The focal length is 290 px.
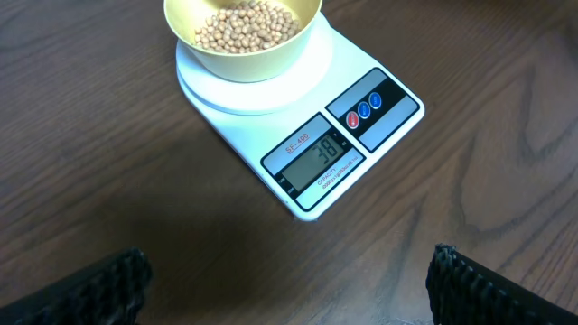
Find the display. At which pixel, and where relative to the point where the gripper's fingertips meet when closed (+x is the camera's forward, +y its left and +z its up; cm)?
[318, 155], offset (13.9, -2.3, 4.0)

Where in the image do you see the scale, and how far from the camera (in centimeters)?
[362, 135], 24.3 centimeters

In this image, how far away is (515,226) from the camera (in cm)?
22.7

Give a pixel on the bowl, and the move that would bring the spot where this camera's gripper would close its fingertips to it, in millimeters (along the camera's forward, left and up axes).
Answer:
[241, 59], offset (104, 33, 105)

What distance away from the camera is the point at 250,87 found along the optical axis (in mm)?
239

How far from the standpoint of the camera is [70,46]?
0.31 meters

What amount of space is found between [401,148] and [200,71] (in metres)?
0.18

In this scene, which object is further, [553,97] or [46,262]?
[553,97]

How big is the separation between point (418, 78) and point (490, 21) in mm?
124

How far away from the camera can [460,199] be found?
23.6 centimetres

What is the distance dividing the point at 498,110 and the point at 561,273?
0.14 m

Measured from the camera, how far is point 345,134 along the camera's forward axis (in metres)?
0.24

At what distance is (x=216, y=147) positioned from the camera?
258mm

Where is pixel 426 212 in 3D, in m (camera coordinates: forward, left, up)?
(0.232, -0.108, -0.039)

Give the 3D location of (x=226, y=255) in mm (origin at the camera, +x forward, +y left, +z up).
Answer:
(220, 49, -70)

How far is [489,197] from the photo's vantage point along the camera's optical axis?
237mm

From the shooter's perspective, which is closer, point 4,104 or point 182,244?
point 182,244

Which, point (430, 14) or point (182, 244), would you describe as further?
point (430, 14)

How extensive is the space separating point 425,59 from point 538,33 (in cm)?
13.2

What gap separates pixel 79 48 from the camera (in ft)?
1.02
